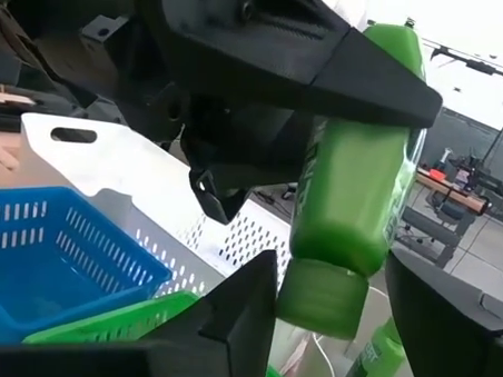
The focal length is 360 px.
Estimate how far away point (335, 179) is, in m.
0.10
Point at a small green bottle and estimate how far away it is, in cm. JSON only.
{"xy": [381, 357], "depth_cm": 28.2}
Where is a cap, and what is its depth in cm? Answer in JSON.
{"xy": [324, 289], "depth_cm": 9.4}
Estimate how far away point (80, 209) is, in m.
0.32
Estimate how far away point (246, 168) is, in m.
0.14
